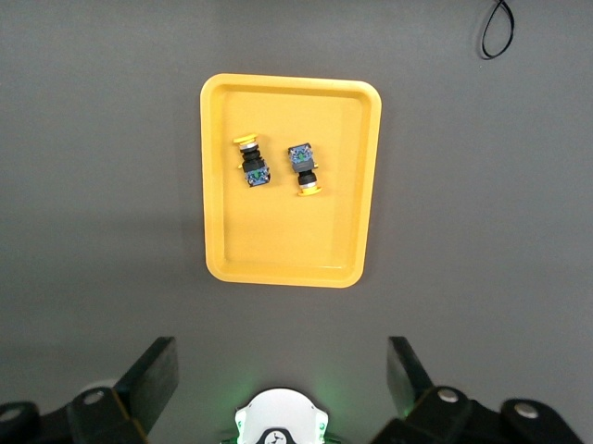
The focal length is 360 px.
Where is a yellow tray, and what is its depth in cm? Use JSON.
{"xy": [271, 235], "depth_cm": 61.9}
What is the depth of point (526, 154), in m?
0.566
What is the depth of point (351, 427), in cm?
74.7
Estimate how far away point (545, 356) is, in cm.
68.1
